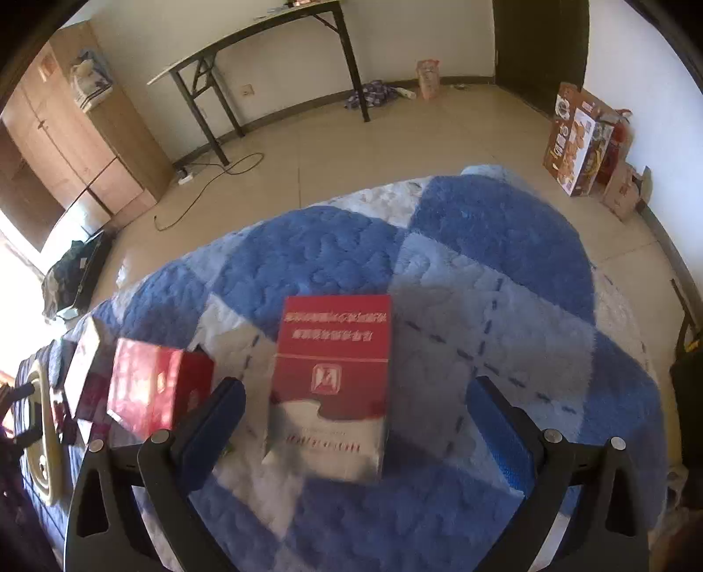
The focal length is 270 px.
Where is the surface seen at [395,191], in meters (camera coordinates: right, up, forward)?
(0.041, 0.097, 0.226)

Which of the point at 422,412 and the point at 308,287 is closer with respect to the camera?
the point at 422,412

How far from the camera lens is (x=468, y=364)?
0.490 ft

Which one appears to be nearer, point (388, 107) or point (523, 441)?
point (523, 441)

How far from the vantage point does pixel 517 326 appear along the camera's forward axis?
0.153 meters

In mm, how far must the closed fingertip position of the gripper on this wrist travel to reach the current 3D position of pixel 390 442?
49

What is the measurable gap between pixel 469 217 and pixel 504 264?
0.049 metres

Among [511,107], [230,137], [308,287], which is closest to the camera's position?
[308,287]

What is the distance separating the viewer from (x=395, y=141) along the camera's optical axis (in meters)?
1.127

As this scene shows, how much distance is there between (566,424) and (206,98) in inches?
79.61

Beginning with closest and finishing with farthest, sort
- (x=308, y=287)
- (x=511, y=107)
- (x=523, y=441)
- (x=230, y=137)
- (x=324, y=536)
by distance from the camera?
(x=523, y=441)
(x=324, y=536)
(x=308, y=287)
(x=511, y=107)
(x=230, y=137)

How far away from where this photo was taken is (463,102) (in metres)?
1.214

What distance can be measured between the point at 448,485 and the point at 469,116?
1627 mm

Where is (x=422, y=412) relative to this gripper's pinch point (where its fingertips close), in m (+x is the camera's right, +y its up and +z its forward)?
(0.041, -0.026, 0.014)

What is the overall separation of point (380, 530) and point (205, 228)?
4.298 feet

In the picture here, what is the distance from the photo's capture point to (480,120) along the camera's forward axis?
3.654ft

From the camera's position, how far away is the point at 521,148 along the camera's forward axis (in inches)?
38.28

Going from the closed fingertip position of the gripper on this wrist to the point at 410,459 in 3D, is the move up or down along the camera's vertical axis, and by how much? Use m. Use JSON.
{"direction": "down", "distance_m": 0.051}

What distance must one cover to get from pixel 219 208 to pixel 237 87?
892 millimetres

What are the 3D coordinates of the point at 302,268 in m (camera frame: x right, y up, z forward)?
(-0.035, 0.026, 0.207)

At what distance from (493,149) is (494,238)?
118.0cm

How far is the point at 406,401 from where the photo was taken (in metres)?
0.148

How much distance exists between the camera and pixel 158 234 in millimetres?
1224

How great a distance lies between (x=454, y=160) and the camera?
3.279 feet

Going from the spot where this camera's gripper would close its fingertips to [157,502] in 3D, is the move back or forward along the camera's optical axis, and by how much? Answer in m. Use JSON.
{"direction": "back", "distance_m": 0.089}

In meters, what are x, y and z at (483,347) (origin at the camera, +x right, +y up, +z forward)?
(0.082, -0.027, 0.152)

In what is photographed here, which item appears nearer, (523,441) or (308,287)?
(523,441)
